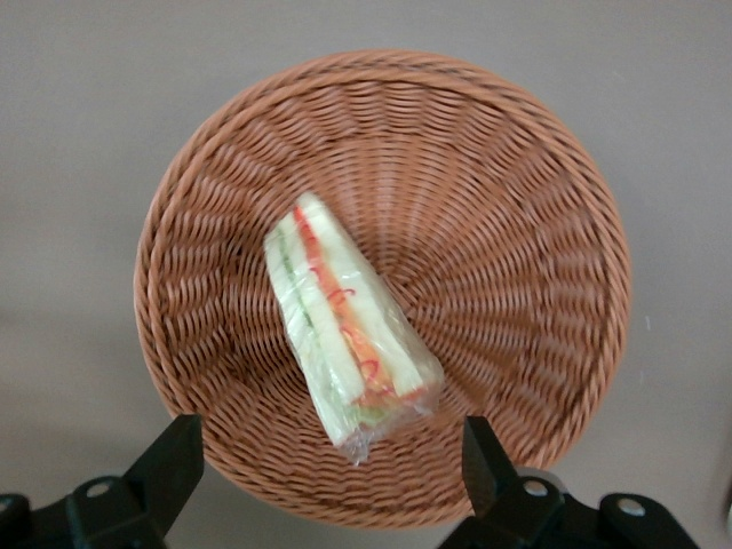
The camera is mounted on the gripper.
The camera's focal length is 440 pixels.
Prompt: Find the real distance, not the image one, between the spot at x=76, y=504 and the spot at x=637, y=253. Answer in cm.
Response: 33.8 centimetres.

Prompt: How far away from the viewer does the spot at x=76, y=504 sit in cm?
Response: 9.9 centimetres.

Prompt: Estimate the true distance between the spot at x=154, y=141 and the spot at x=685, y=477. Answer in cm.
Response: 47.0 centimetres.

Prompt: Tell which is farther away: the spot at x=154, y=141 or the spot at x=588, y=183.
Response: The spot at x=154, y=141.

